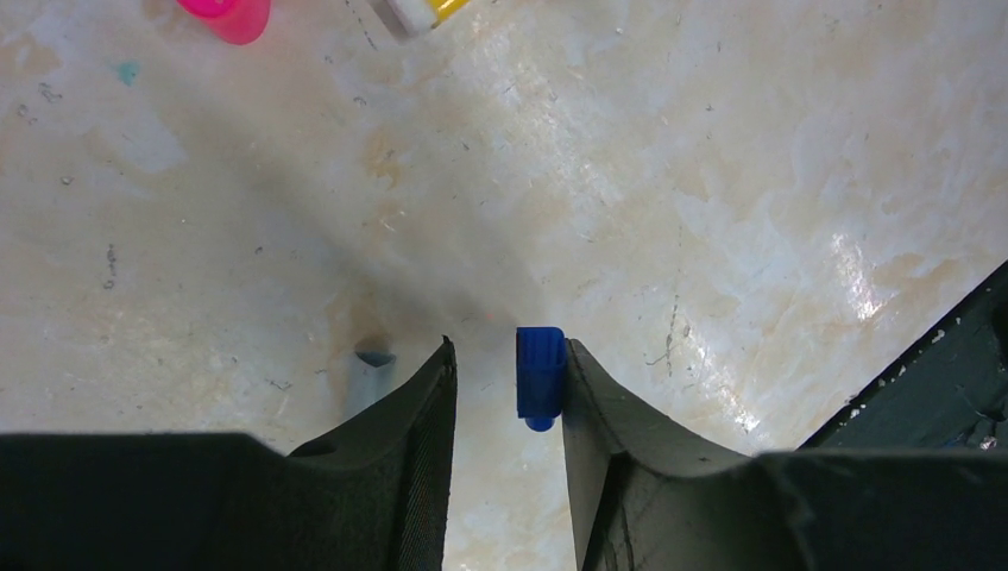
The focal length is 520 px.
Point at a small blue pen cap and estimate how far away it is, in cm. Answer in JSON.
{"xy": [540, 375], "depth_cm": 13.4}
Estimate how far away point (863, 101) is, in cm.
18.4
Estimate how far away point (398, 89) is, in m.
0.136
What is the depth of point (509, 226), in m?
0.157
